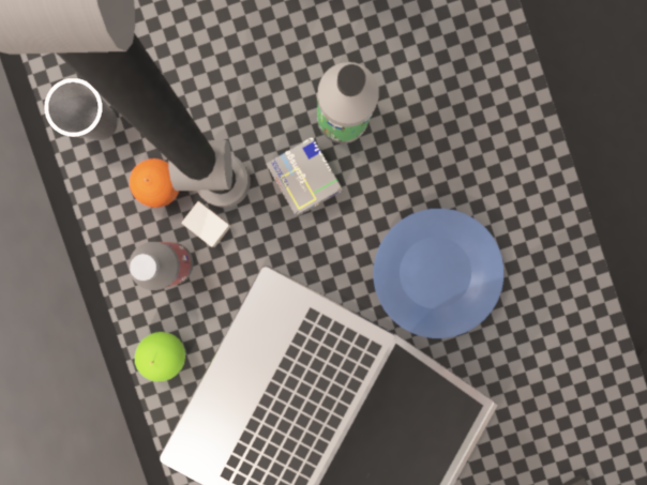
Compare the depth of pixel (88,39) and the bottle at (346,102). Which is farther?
bottle at (346,102)

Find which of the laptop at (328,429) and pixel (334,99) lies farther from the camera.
laptop at (328,429)

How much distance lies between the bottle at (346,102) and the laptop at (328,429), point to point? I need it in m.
0.427

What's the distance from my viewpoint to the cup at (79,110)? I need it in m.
0.679

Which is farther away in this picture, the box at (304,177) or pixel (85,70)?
box at (304,177)

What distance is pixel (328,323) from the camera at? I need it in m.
0.688

